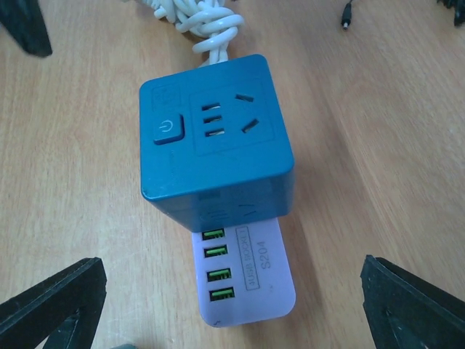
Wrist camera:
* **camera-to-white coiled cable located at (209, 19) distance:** 22.7 centimeters
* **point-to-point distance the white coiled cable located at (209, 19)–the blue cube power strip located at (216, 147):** 16.3 centimeters
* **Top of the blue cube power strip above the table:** 9.4 centimeters
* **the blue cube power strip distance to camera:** 11.0 centimeters
